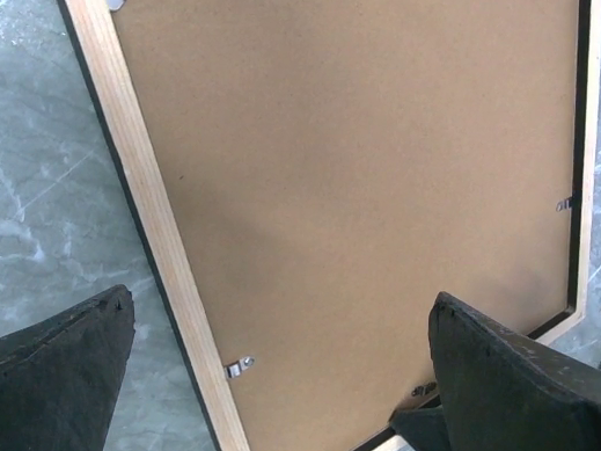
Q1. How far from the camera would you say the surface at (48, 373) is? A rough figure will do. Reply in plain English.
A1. The camera sees the surface at (48, 373) at a depth of 0.10 metres.

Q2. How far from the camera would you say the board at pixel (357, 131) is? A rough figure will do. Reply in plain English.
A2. The camera sees the board at pixel (357, 131) at a depth of 0.28 metres.

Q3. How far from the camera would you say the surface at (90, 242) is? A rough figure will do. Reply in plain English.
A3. The camera sees the surface at (90, 242) at a depth of 0.23 metres.

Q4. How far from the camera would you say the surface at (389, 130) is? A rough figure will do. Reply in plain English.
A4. The camera sees the surface at (389, 130) at a depth of 0.29 metres.

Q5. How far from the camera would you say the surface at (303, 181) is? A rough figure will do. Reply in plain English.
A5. The camera sees the surface at (303, 181) at a depth of 0.27 metres.

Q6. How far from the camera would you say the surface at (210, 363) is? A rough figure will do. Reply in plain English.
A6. The camera sees the surface at (210, 363) at a depth of 0.27 metres.

